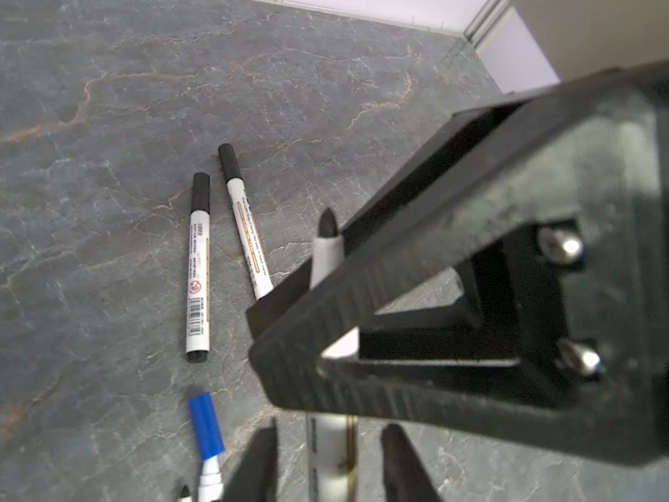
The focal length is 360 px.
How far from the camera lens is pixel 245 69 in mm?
372

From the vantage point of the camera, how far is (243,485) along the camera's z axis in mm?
75

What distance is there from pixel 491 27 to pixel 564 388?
0.78 m

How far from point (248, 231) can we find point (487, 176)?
0.24 meters

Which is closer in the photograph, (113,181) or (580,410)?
(580,410)

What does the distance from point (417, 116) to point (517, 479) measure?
0.38 m

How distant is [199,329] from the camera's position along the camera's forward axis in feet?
0.77

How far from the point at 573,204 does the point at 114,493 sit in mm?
242

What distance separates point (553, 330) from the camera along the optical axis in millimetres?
72

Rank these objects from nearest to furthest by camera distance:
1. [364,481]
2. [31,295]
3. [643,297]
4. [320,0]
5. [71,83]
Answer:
[643,297], [31,295], [364,481], [71,83], [320,0]

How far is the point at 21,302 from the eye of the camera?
0.683ft

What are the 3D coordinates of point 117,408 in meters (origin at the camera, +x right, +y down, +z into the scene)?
(-0.127, 0.086, 0.208)

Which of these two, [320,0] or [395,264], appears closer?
[395,264]

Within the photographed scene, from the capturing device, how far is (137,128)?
11.38 inches

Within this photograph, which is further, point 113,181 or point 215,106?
point 215,106

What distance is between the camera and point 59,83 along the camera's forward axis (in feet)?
0.90

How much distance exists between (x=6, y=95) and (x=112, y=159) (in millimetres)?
82

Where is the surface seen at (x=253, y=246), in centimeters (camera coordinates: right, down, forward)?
(-6.3, -0.4, 27.7)

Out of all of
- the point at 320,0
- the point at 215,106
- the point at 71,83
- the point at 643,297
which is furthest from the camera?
the point at 320,0

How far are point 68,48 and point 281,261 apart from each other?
0.24m

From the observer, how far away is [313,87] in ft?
1.34

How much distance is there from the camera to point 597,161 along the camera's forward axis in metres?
0.06

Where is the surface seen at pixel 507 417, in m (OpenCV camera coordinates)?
(0.034, 0.031, 0.074)
